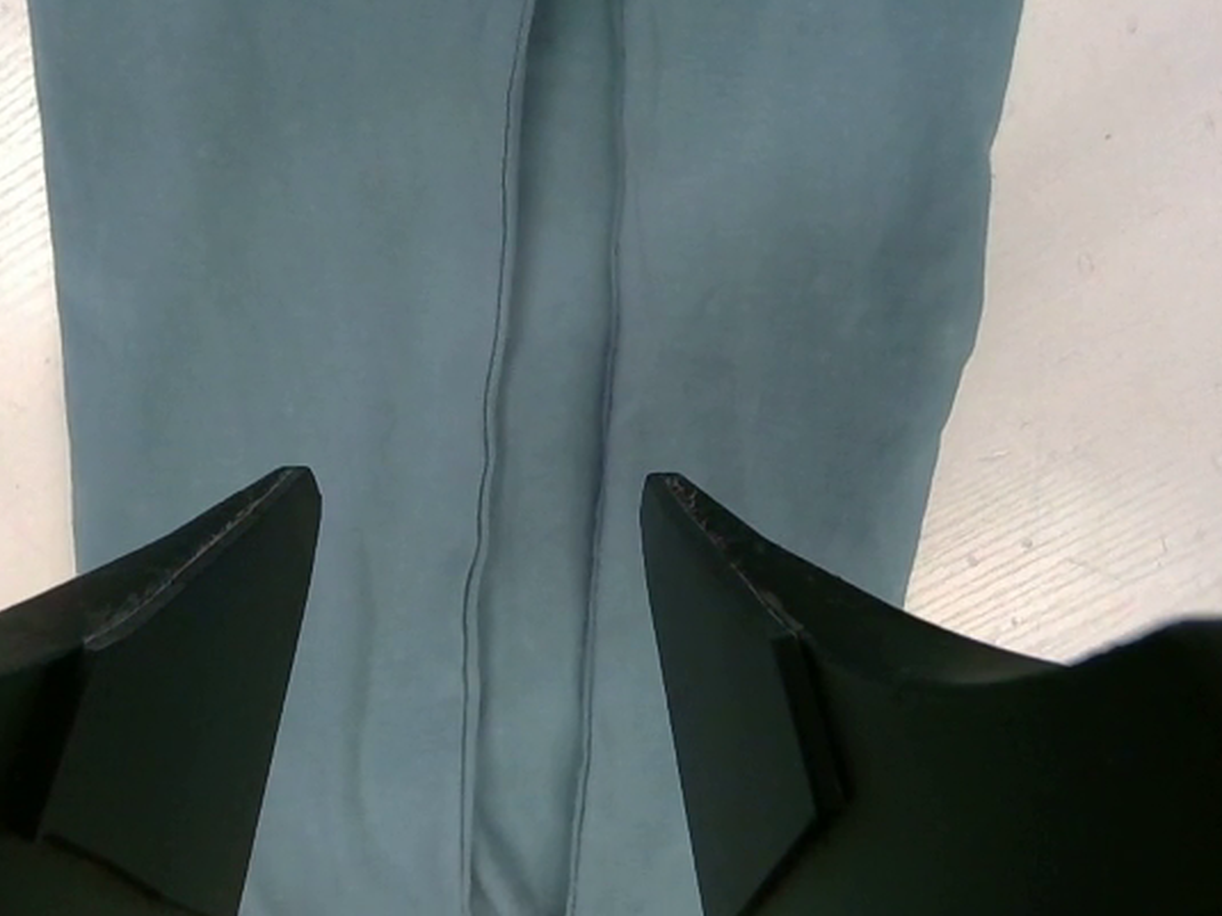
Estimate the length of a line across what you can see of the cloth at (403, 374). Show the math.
Physical span ≈ 25.2 cm
Endpoints: (67, 374), (958, 374)
Apparent span = 958 − 67 = 891 px
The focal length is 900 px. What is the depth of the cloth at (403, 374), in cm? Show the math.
Distance = focal length × physical span ÷ apparent span = 900 × 25.2 ÷ 891 = 25.5 cm
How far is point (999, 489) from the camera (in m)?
0.269
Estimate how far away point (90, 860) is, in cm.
7.4
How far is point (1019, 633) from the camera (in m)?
0.282
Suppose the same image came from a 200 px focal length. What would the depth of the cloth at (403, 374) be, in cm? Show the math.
Distance = focal length × physical span ÷ apparent span = 200 × 25.2 ÷ 891 = 5.7 cm
